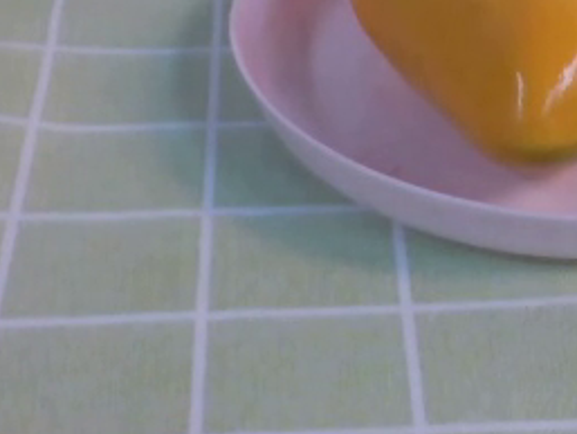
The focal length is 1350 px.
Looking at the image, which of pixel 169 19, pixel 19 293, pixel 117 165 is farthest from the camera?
pixel 169 19

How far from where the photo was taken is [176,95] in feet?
1.298

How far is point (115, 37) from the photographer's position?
1.387 feet

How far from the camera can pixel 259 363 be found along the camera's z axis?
1.003ft

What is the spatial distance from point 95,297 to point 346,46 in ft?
0.414

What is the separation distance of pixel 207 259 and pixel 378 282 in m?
0.043

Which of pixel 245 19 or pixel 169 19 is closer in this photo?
pixel 245 19

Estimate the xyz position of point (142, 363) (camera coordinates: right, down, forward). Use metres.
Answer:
(-0.033, 0.033, 0.308)

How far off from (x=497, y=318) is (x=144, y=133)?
12.0cm

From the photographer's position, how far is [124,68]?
0.409 meters

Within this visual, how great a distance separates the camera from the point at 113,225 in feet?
1.144

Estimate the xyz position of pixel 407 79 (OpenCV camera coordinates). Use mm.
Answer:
(31, -36, 360)

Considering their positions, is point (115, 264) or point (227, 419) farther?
point (115, 264)

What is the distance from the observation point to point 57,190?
36.2cm

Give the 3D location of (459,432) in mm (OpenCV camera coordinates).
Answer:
(36, 46, 285)

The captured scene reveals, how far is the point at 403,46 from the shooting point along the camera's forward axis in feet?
1.154

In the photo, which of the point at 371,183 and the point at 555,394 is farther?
the point at 371,183

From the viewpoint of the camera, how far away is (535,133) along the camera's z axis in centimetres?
31.7

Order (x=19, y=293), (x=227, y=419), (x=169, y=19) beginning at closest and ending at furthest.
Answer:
1. (x=227, y=419)
2. (x=19, y=293)
3. (x=169, y=19)

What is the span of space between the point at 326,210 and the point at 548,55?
70mm

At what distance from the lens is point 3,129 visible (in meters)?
0.384

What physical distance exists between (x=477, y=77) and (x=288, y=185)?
2.43 inches

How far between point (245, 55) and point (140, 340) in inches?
3.82
